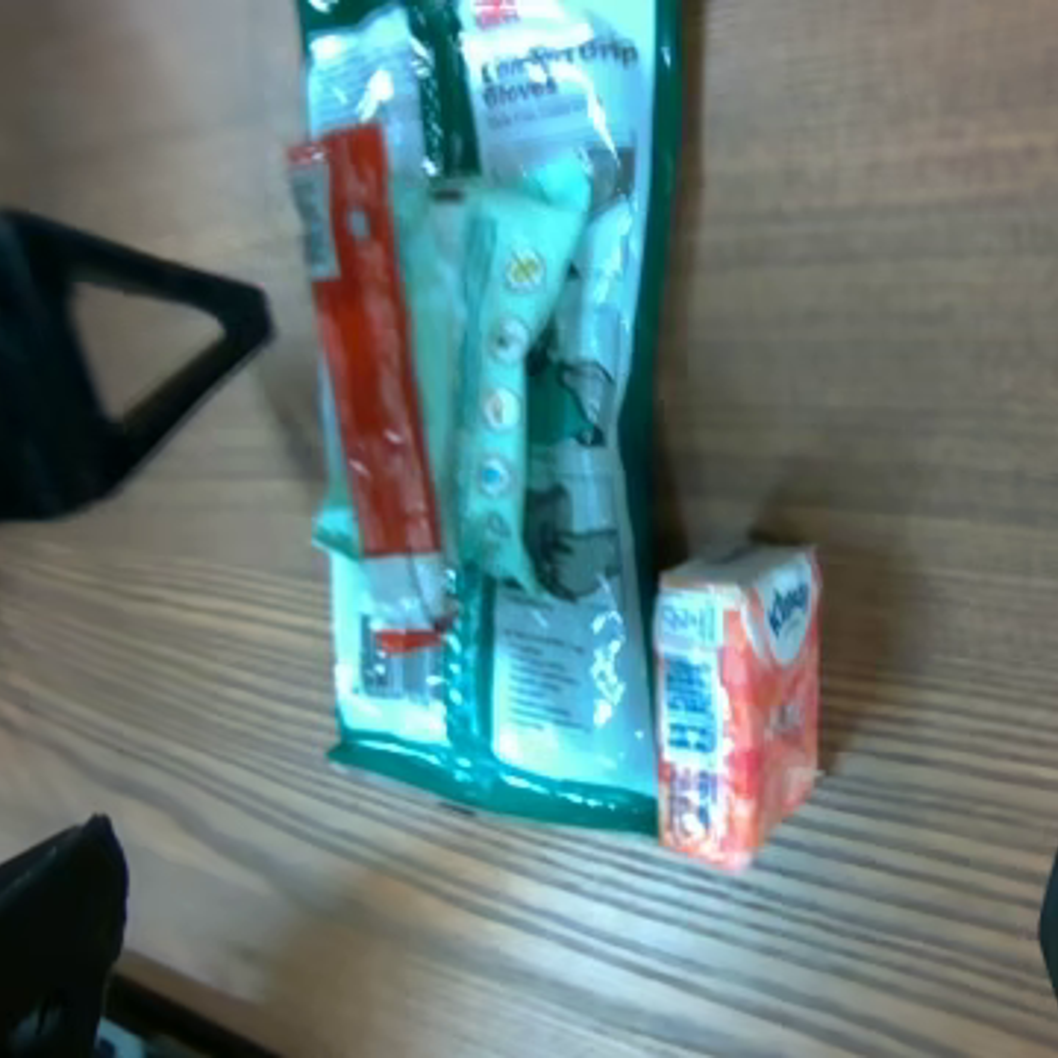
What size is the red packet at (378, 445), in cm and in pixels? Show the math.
Actual size ≈ 15.0 cm
Opposite edges: (333, 132), (408, 647)
Apparent size = √((408 − 333)² + (647 − 132)²) = 520 px
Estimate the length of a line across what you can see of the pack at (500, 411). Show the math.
Actual size ≈ 9.5 cm
Opposite edges: (325, 406), (651, 417)
Apparent size = √((651 − 325)² + (417 − 406)²) = 326 px
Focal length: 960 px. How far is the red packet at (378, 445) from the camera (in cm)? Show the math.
Distance = focal length × actual size ÷ apparent size = 960 × 15.0 ÷ 520 = 27.7 cm
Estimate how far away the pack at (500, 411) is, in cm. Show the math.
Distance = focal length × actual size ÷ apparent size = 960 × 9.5 ÷ 326 = 28.0 cm
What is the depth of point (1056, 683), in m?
0.237
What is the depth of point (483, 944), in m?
0.357
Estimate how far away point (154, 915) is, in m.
0.473
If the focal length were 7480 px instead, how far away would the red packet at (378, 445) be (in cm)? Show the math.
Distance = focal length × actual size ÷ apparent size = 7480 × 15.0 ÷ 520 = 215.8 cm
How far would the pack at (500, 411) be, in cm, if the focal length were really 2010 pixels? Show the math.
Distance = focal length × actual size ÷ apparent size = 2010 × 9.5 ÷ 326 = 58.6 cm
